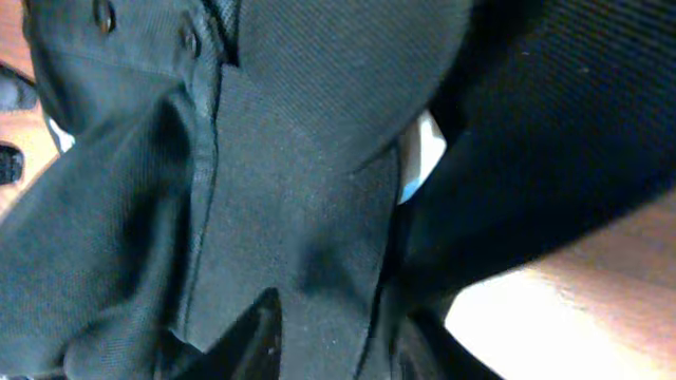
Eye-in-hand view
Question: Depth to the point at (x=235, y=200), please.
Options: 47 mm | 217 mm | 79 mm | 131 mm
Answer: 131 mm

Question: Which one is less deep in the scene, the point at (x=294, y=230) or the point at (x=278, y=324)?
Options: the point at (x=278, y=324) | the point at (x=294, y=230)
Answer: the point at (x=278, y=324)

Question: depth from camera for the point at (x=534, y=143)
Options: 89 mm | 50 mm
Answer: 89 mm

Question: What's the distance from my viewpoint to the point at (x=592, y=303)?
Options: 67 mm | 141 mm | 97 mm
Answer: 97 mm

